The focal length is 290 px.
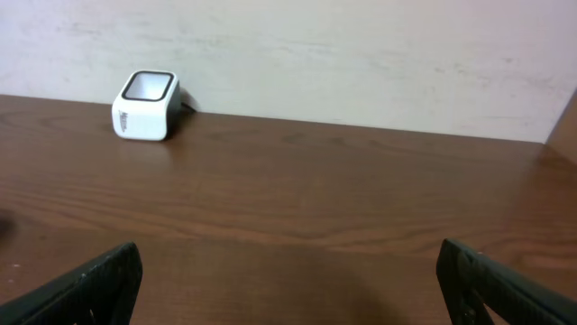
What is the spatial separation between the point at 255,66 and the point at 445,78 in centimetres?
36.1

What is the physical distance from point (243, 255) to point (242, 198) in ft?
0.300

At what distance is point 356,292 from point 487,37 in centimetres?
51.2

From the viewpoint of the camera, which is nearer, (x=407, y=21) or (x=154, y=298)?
(x=154, y=298)

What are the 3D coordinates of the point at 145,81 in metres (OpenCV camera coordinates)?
(-0.242, -0.137, 0.501)

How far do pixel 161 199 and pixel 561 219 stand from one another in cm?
52.4

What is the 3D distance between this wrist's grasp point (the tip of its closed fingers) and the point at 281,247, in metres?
0.223

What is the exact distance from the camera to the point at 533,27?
507 mm

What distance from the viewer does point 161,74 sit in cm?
51.5

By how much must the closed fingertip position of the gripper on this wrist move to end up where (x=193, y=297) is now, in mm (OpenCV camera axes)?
(-81, 84, 159)

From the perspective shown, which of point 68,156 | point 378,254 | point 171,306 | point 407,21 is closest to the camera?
point 171,306

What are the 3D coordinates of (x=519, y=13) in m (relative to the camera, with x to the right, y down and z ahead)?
(0.401, -0.252, 0.497)

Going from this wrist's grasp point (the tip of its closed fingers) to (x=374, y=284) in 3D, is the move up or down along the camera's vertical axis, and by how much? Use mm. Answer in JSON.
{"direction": "down", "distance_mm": 84}

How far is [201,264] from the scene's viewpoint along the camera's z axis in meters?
0.283

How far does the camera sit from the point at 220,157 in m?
0.454

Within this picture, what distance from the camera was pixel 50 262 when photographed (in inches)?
10.69

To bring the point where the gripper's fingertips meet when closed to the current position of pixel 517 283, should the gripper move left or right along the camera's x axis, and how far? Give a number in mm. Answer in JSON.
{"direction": "right", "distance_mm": 54}

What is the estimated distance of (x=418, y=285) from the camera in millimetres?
283

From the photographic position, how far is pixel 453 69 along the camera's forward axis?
21.41 inches

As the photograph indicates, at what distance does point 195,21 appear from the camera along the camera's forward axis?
518 mm

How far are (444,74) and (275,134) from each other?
13.34 inches

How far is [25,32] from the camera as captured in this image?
21.19 inches

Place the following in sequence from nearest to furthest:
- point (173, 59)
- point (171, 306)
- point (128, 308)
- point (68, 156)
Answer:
point (128, 308)
point (171, 306)
point (68, 156)
point (173, 59)

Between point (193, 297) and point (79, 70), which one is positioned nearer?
point (193, 297)

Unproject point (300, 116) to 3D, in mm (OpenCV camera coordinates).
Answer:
(30, -92, 596)

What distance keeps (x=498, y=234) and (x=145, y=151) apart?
0.498 metres

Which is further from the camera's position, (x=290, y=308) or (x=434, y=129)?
(x=434, y=129)
